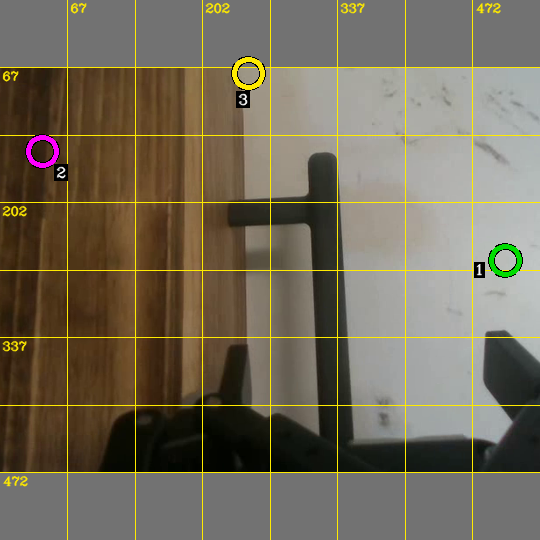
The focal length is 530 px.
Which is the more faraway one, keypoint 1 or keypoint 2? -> Keypoint 1.
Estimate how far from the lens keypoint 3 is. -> 0.346 meters.
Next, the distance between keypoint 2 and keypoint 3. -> 0.182 meters.
